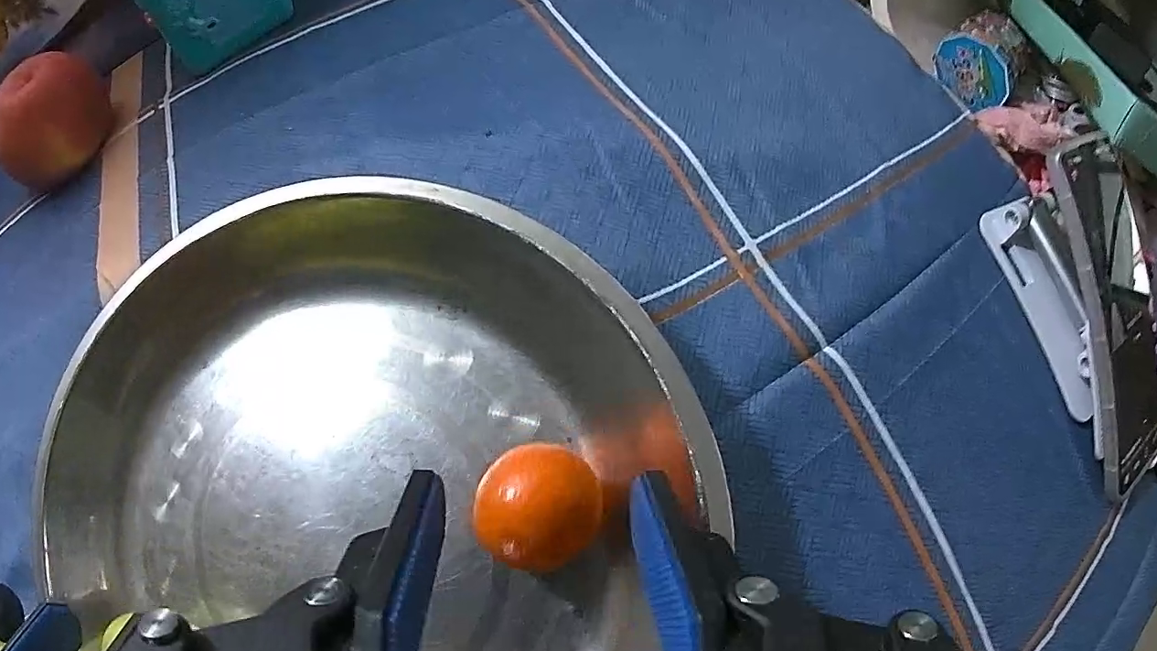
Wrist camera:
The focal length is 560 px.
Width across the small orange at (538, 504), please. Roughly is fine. 3 centimeters
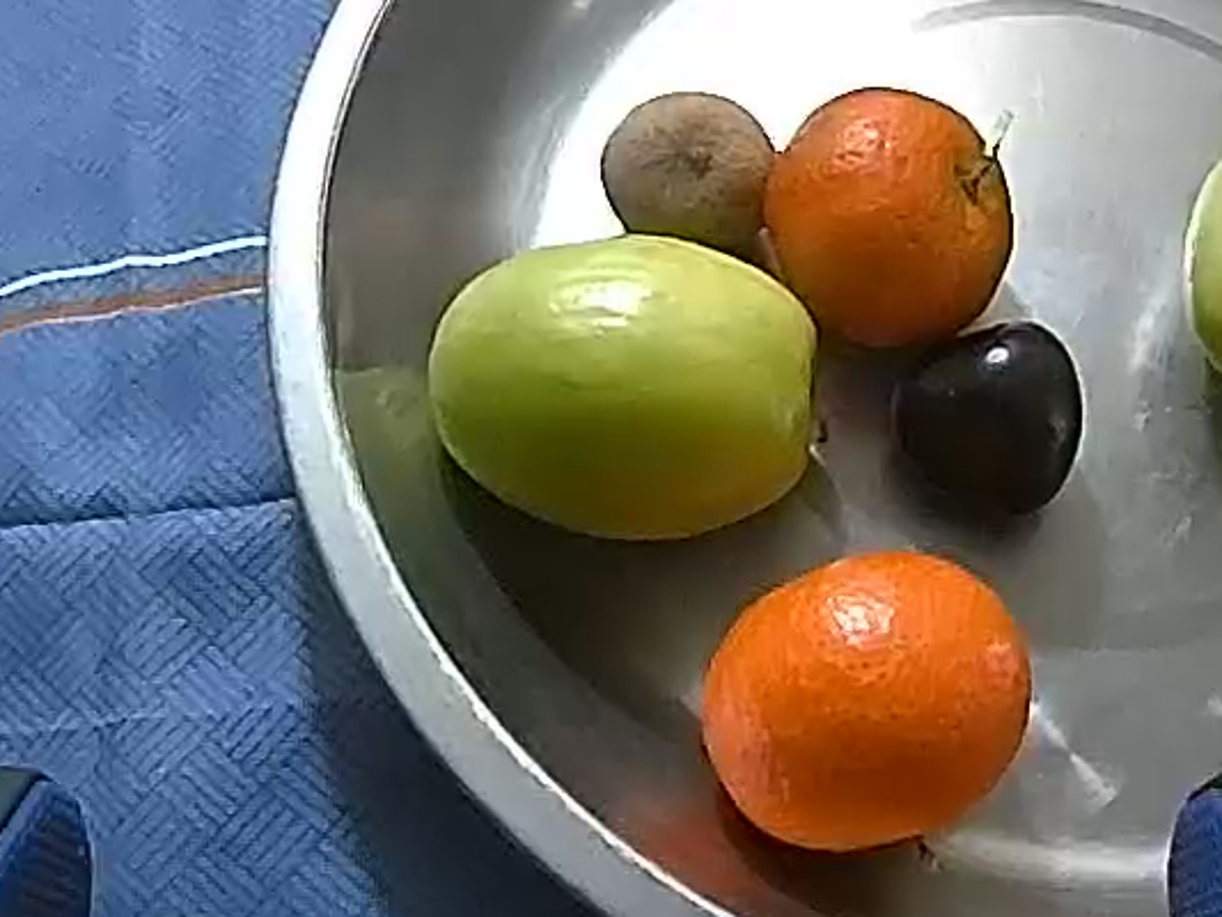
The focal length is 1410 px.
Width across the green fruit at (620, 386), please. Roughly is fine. 5 centimeters
